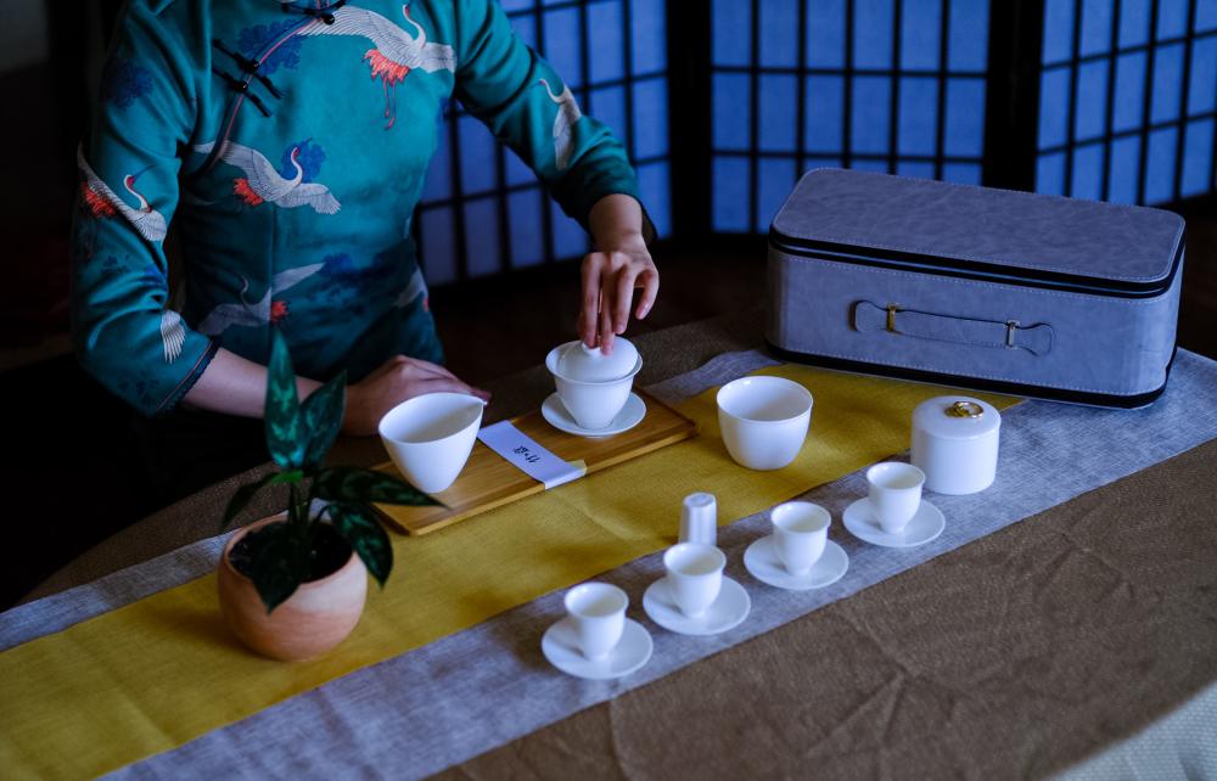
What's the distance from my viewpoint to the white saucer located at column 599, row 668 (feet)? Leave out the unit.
5.2
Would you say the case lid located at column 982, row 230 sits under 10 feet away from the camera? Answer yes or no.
yes
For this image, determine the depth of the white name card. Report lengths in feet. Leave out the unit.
6.1
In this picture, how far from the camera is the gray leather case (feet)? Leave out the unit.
6.2
